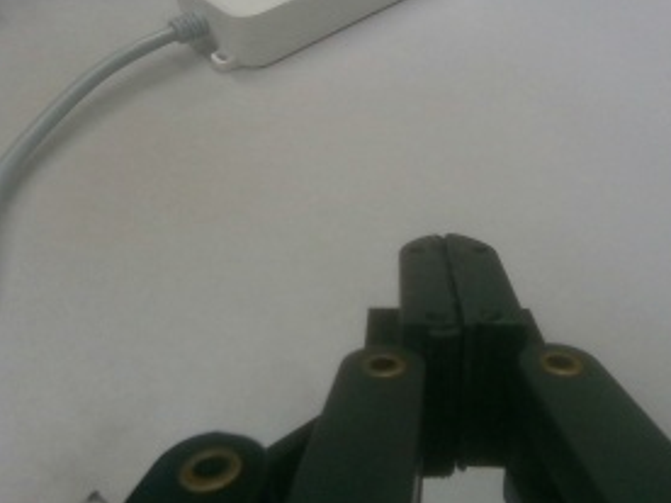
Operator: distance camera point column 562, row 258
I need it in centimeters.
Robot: 19.1 centimeters
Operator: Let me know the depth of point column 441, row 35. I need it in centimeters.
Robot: 28.2 centimeters
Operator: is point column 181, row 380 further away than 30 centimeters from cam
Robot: nope
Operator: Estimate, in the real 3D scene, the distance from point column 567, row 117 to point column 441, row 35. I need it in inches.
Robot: 3.5 inches
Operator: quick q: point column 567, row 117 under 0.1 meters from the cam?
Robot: nope
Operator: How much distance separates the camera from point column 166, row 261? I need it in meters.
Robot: 0.203 meters
